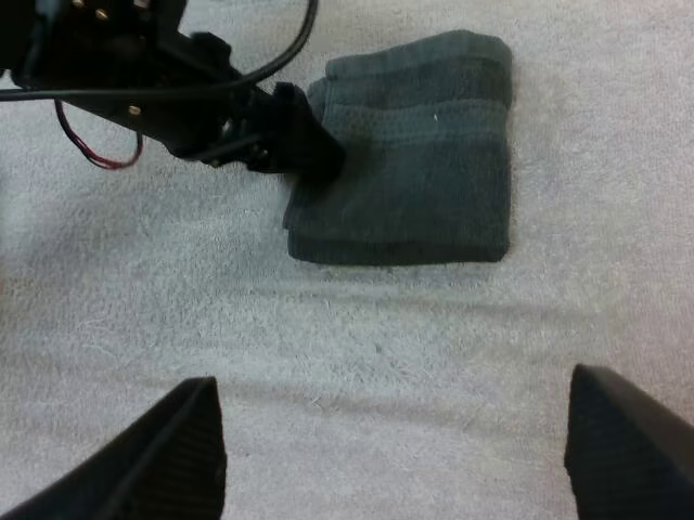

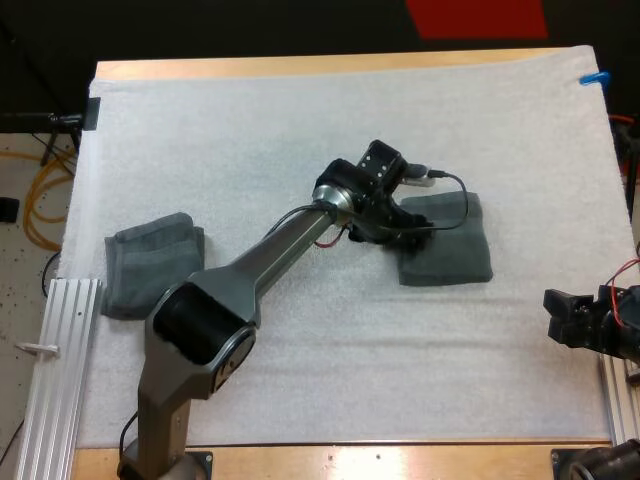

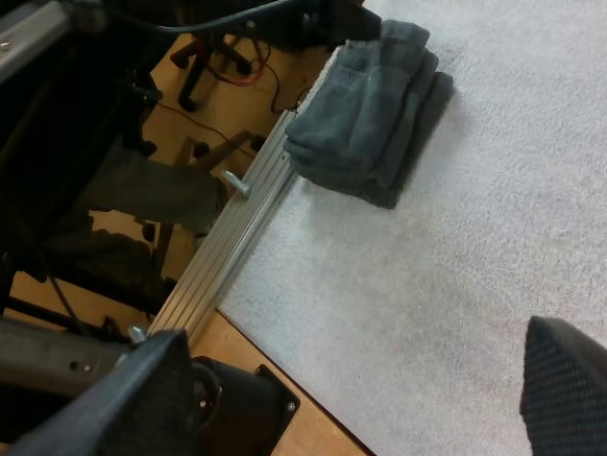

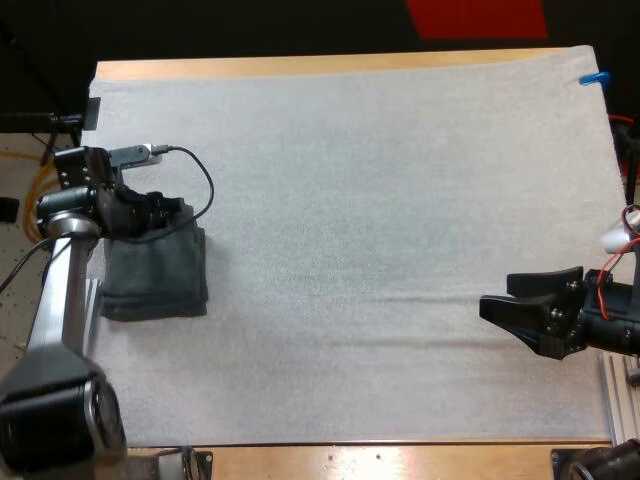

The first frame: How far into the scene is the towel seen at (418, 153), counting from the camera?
approx. 17.7 inches
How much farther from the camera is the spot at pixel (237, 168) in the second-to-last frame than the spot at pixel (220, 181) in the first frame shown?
78.0 inches
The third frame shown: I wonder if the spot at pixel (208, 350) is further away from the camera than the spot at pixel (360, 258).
yes
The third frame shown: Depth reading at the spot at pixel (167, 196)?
approx. 69.0 inches
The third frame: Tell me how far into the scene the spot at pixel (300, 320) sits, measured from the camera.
approx. 26.2 inches
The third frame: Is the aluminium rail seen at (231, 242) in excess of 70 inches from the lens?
no
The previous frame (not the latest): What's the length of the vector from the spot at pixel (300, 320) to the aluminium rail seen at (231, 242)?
approx. 7.6 inches
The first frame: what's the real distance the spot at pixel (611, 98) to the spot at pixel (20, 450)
approx. 19.2 inches
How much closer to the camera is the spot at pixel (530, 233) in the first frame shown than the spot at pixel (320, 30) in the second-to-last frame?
4.7 inches
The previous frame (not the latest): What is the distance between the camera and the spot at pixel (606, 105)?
approx. 20.6 inches
